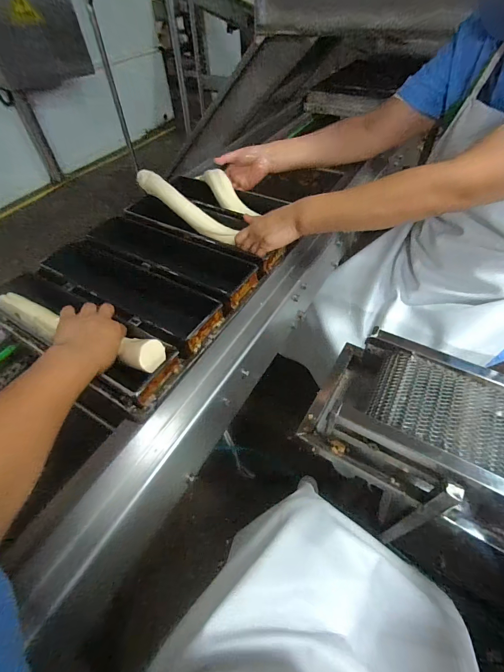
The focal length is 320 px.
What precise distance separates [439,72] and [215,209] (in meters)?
0.525

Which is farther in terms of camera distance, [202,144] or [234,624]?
[202,144]

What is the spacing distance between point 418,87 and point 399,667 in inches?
39.25

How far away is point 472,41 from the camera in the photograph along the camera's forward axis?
58.6 cm

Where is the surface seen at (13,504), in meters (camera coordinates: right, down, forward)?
(-0.200, 0.141, 0.268)

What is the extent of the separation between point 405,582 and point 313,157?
0.845 m

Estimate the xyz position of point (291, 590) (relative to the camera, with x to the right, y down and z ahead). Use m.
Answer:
(0.056, 0.361, 0.454)

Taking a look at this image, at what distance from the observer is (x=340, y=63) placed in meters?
1.195

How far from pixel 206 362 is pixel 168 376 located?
83 millimetres

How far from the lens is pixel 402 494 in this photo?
53.5cm

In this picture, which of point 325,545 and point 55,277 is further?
point 55,277

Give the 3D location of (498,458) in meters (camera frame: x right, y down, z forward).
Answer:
(0.358, 0.178, 0.466)

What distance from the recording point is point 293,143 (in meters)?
0.737

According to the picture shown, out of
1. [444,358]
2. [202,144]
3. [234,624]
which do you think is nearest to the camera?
[234,624]

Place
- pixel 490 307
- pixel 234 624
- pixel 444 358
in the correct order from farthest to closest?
pixel 490 307 > pixel 444 358 > pixel 234 624

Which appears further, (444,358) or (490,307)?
(490,307)

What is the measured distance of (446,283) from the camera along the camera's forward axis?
0.727 metres

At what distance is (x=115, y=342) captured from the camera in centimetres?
44.5

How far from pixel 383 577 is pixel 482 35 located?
0.929 metres

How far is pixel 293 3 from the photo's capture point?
44.35 inches

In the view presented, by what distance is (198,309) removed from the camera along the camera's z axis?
0.664 metres

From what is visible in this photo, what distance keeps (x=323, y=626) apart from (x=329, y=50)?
1649 millimetres

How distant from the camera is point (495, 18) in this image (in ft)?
1.780
